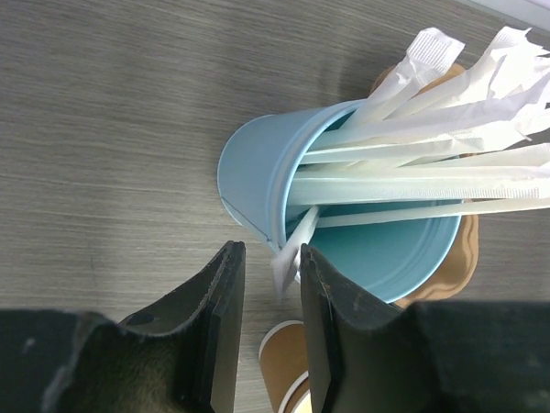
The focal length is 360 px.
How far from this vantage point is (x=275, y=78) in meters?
0.304

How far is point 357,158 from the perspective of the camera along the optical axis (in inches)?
6.56

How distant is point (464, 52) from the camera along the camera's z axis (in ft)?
1.187

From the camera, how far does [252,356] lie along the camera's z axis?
1.128 ft

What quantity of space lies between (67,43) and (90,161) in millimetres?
83

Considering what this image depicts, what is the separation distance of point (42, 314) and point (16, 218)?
0.919ft

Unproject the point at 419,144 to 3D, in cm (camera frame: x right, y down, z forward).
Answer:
(5.4, -2.3, 13.3)

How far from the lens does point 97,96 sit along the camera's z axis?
0.866ft

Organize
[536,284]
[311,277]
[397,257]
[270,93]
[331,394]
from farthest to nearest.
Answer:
[536,284]
[270,93]
[397,257]
[311,277]
[331,394]

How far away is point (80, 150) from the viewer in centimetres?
26.6

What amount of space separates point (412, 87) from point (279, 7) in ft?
0.709

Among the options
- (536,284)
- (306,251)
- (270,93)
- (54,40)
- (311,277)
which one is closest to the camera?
(311,277)

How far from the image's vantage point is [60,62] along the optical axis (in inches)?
9.95

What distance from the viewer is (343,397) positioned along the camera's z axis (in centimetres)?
6.5

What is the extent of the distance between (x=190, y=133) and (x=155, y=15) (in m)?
0.090

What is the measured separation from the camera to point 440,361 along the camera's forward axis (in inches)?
1.24

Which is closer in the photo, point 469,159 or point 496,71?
point 496,71

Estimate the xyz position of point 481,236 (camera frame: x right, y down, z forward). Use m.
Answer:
(0.241, 0.035, 0.414)

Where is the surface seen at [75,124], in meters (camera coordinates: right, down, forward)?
(-0.146, -0.060, 0.262)

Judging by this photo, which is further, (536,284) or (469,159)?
(536,284)

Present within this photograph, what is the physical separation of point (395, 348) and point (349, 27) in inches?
13.06

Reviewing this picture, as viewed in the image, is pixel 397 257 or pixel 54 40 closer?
pixel 397 257

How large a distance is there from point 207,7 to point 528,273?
0.481 metres
